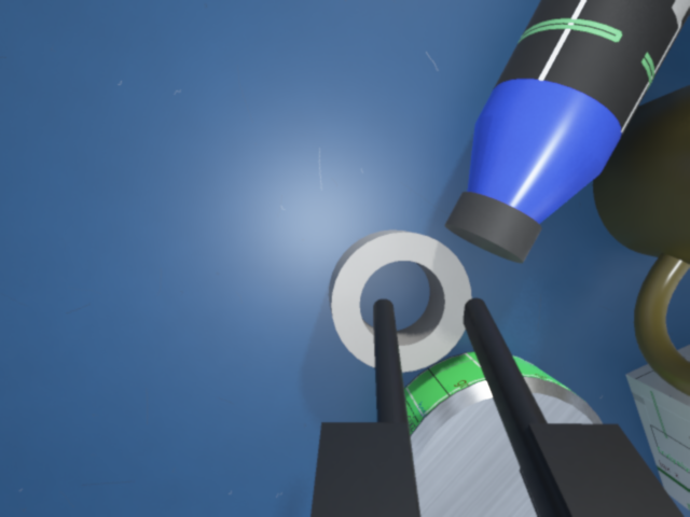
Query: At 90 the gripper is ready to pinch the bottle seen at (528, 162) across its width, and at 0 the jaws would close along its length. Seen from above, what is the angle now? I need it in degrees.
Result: ~61 deg
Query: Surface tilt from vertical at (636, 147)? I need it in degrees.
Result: ~4 deg
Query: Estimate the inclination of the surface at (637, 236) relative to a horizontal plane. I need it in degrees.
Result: ~86 deg
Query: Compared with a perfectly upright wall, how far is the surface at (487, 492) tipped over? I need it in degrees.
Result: ~90 deg
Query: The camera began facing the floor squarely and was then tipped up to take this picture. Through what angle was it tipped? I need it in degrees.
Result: ~9 deg
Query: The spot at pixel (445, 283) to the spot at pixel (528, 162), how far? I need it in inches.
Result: ~2.0 inches
